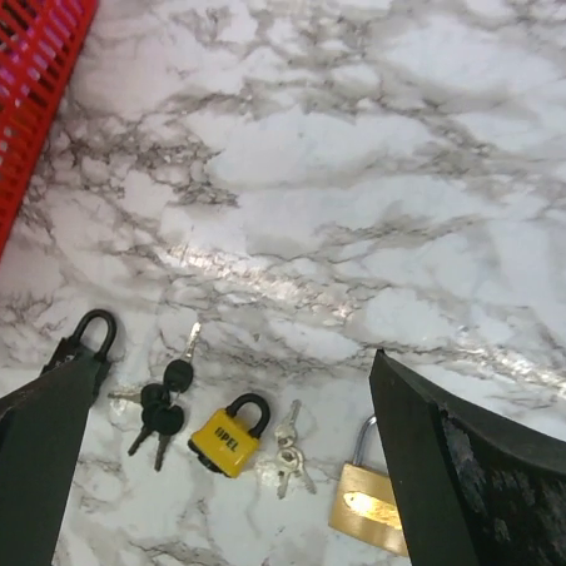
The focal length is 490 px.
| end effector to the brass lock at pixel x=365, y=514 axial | 3.2 centimetres |
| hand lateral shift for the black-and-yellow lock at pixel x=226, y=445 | 1.2 centimetres left |
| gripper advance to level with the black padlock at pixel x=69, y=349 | 18.1 centimetres |
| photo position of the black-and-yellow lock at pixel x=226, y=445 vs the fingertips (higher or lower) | lower |
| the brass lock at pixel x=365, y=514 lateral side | right |
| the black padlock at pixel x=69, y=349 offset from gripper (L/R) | 16.0 centimetres left |
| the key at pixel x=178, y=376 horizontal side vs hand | left |
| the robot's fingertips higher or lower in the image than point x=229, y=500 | higher |
